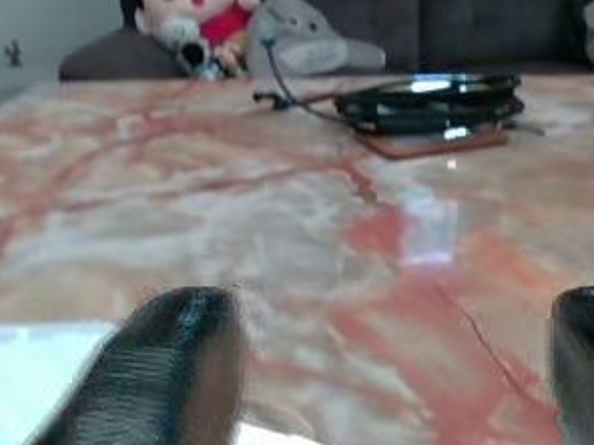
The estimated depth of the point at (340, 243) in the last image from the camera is 0.470 m.
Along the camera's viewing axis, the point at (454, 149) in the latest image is 0.624 m out.
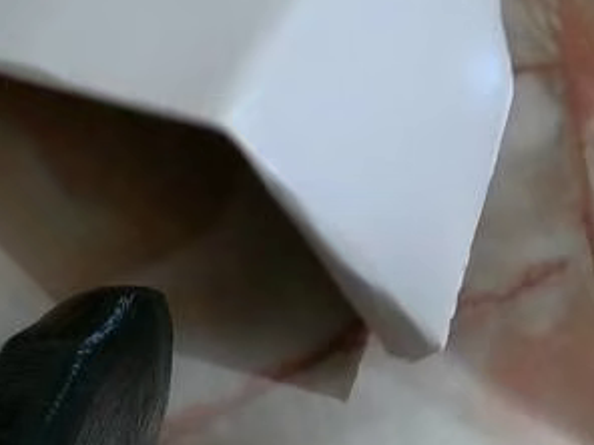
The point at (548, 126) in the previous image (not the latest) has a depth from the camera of 0.674 m.
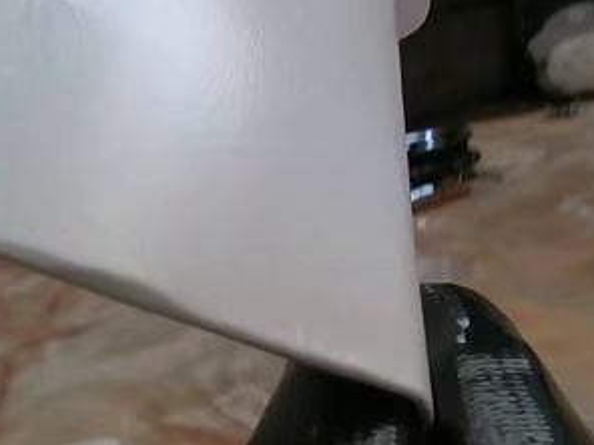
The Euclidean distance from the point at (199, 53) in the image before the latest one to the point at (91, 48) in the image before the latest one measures 0.014 m.
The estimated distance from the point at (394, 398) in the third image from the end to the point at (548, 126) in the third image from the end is 0.416 m.
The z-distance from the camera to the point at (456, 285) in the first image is 0.416 m.
